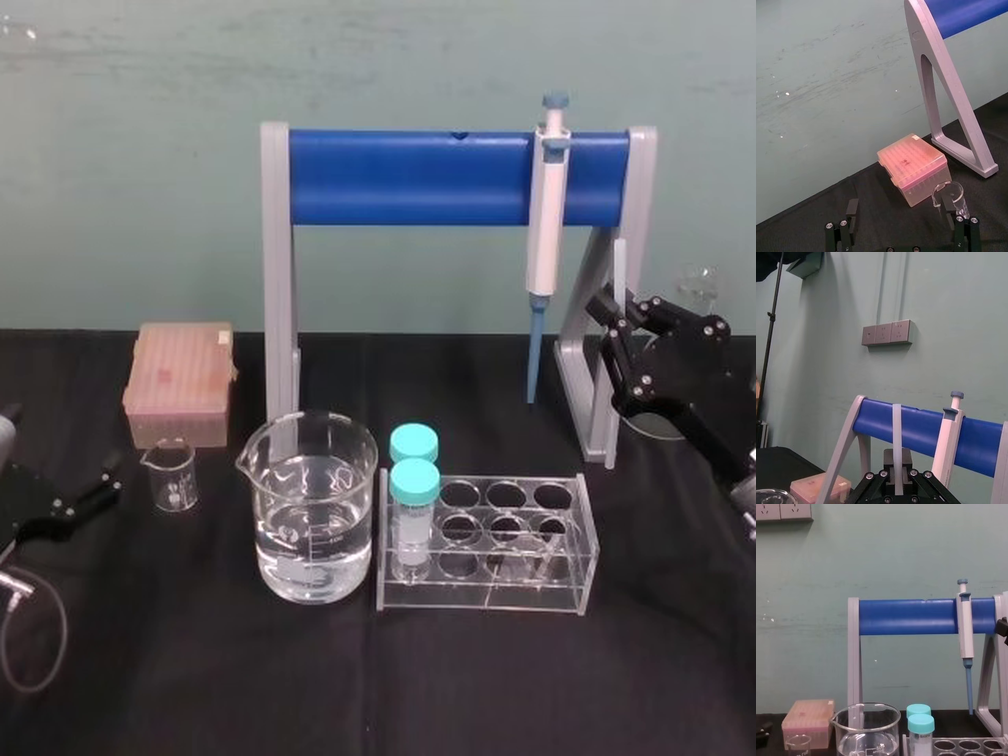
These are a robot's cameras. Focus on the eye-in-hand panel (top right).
Say the depth of the point at x=778, y=203. Give it in millimetres. A rough figure will do.

706 mm

Has the point at x=778, y=64 got more than 310 mm of space between it and the camera? True or false?

true

For this image, determine the depth of the point at x=971, y=202. Give it in millimetres. A rough figure will do.

253 mm

In terms of distance to the camera, which is greater: the point at x=902, y=129 or the point at x=966, y=9?

the point at x=902, y=129

Please report the distance between the lens and the point at x=791, y=54. Give it in millimetres. A rough figure will do.

575 mm

